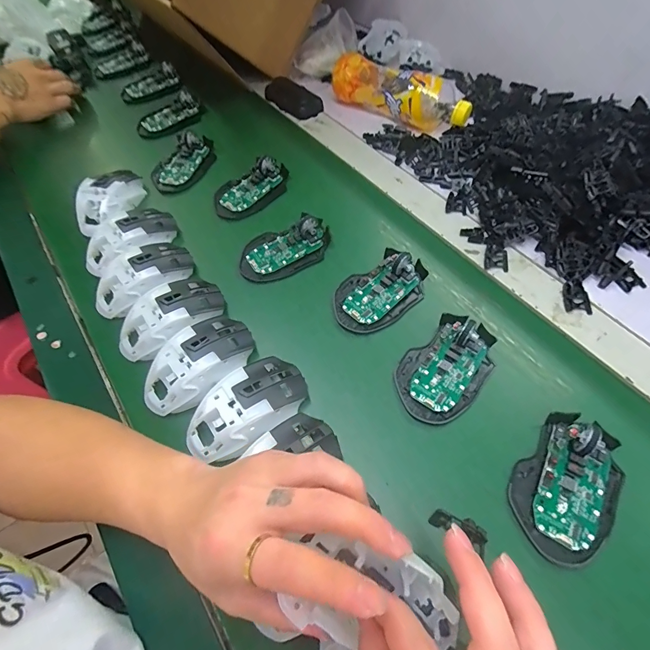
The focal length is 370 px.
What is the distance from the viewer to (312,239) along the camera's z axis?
453mm

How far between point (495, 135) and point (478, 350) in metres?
0.32

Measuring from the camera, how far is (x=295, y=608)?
0.722 feet

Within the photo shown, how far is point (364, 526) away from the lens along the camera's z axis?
202 mm

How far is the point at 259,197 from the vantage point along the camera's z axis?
502mm

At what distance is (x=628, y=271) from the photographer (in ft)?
1.33

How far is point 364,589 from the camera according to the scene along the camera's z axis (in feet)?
0.58

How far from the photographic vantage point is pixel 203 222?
22.27 inches

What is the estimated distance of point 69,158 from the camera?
624 mm

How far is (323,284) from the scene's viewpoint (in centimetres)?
42.8

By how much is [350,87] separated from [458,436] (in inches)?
20.94

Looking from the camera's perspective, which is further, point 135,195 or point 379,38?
point 379,38

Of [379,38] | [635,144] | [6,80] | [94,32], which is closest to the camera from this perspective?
[635,144]

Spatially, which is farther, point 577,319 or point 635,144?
point 635,144

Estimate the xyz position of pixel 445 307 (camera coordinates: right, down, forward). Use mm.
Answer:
(131, -20, 406)

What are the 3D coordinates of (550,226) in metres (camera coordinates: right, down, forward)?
(0.253, -0.111, 0.419)

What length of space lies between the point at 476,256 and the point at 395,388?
0.652 feet

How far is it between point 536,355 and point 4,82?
796 millimetres

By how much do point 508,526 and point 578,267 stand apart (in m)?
0.28

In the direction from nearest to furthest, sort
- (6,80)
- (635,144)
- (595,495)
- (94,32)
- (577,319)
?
(595,495)
(577,319)
(635,144)
(6,80)
(94,32)

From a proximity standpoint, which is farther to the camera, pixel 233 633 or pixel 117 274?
pixel 117 274

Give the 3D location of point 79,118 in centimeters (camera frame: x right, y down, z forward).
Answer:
(-44.0, -36.9, 66.8)

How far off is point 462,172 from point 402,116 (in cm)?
14.2
